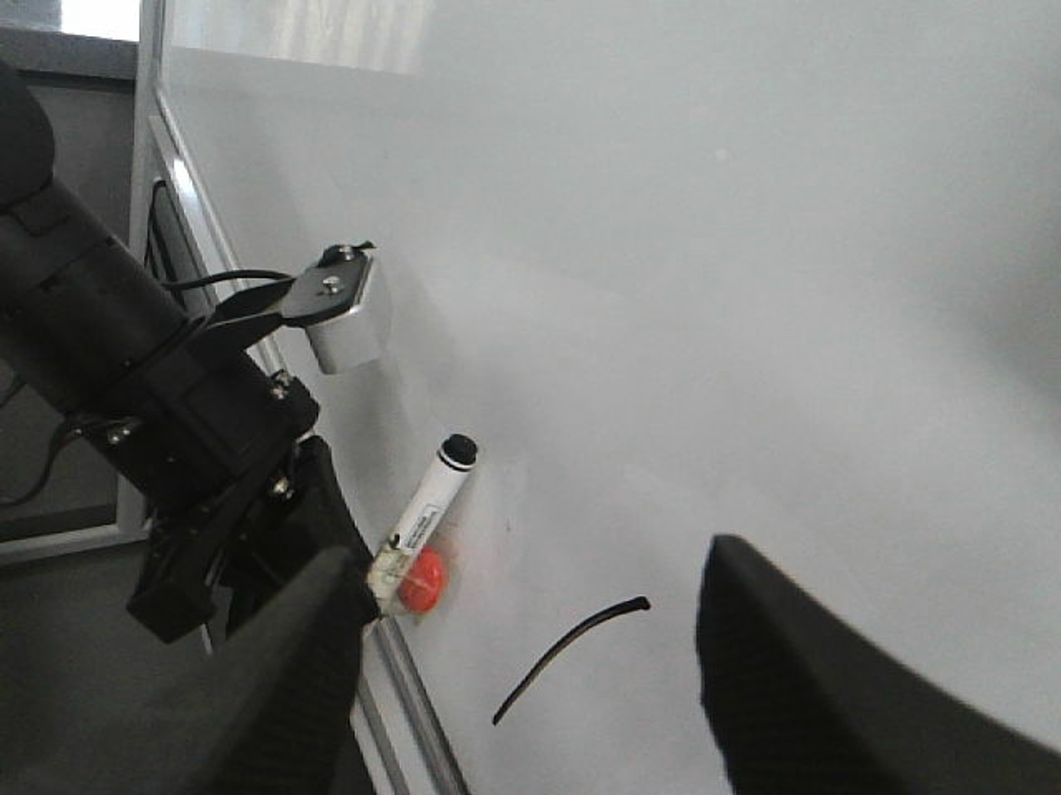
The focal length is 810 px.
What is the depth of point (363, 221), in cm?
41.4
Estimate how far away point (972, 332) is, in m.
0.17
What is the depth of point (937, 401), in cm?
17.5
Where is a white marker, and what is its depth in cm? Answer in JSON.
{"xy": [443, 479], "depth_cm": 34.1}
